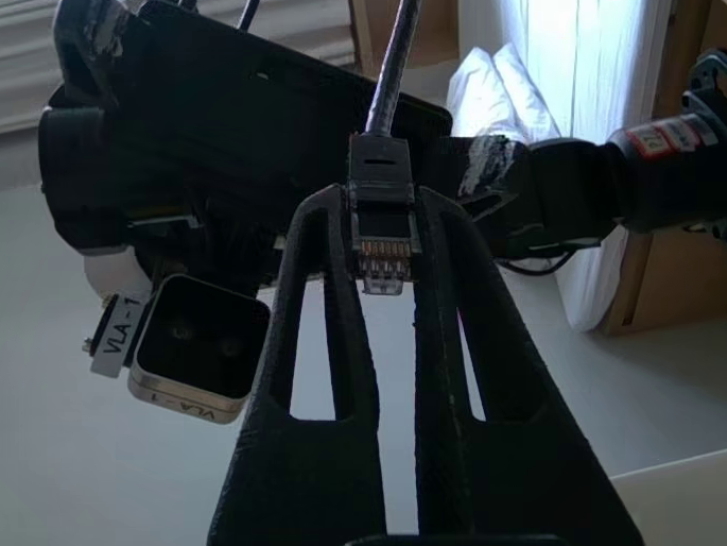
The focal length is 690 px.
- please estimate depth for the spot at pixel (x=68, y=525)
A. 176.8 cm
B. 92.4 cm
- A.
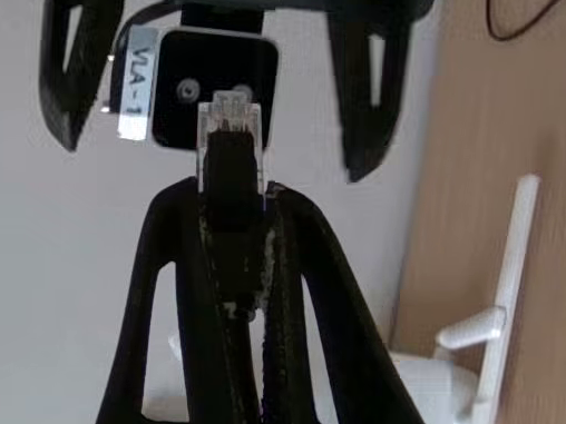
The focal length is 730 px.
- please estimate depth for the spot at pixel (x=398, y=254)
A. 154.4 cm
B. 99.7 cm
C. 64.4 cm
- C.
